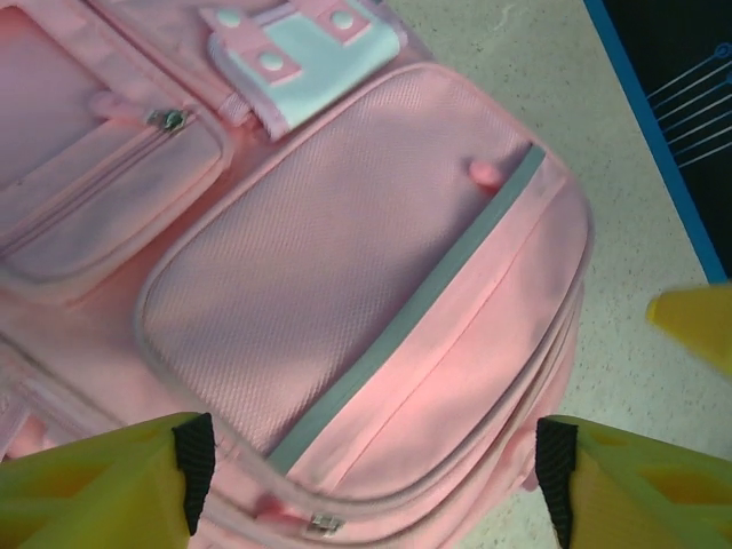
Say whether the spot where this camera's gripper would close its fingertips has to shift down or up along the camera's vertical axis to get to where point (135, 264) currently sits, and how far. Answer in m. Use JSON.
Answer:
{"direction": "up", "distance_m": 0.038}

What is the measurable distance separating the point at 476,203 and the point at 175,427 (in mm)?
181

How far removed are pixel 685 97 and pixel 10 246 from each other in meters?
0.750

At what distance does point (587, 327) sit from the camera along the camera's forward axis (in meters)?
0.443

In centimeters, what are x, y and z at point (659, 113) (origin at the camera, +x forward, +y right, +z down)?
(62.9, 41.9, -22.9)

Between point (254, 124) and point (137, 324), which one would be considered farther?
point (254, 124)

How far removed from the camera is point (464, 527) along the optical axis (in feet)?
0.746

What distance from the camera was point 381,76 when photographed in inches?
9.74

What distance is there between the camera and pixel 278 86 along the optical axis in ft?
0.737

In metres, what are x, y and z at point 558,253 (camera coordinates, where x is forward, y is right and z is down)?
(0.225, 0.098, -0.010)

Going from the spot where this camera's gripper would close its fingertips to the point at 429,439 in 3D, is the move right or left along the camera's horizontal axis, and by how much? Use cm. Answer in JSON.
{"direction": "right", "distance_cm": 2.6}

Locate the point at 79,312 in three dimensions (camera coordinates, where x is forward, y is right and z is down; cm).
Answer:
(17.1, -11.1, 1.5)

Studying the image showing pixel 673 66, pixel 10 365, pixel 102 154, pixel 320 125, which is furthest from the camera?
pixel 673 66

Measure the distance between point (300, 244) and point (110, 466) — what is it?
0.135 m

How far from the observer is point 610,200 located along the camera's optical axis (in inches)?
20.35

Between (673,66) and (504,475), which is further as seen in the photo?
(673,66)

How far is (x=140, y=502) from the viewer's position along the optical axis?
0.220ft

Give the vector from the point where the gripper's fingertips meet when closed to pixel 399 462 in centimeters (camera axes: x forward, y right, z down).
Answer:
(8.8, 1.3, 4.3)

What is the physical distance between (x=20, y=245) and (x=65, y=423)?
0.070 metres

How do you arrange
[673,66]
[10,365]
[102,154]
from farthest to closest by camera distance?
[673,66] → [102,154] → [10,365]

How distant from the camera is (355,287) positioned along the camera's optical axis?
0.194 meters

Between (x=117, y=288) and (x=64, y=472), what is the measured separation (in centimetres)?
12.2

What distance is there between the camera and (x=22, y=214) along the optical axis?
0.173 meters

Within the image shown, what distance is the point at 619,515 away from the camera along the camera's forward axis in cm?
6.3

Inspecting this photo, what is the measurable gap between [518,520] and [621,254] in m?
0.312

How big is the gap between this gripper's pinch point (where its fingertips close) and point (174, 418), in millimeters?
40

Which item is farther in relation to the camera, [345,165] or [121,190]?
[345,165]
